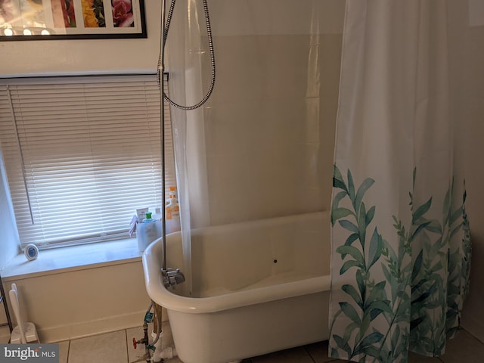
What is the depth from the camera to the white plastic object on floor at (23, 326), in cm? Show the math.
Opposite edges: (15, 283), (17, 343)
Physical span parallel to the image plane ≈ 28.9 cm
Span in pixels = √((17 - 15)² + (343 - 283)²) = 60 px
Focal length ≈ 370 px
Distance = focal length × physical span / span in pixels = 370 × 28.9 / 60 = 178.2 cm
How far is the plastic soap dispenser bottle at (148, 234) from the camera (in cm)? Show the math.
Opposite edges: (143, 218), (143, 252)
Physical span parallel to the image plane ≈ 18.5 cm
Span in pixels = 252 - 218 = 34 px
Distance = focal length × physical span / span in pixels = 370 × 18.5 / 34 = 201.3 cm
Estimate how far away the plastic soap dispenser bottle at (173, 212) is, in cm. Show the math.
Opposite edges: (170, 186), (173, 232)
Physical span parallel to the image plane ≈ 25.2 cm
Span in pixels = √((173 - 170)² + (232 - 186)²) = 46 px
Distance = focal length × physical span / span in pixels = 370 × 25.2 / 46 = 202.7 cm
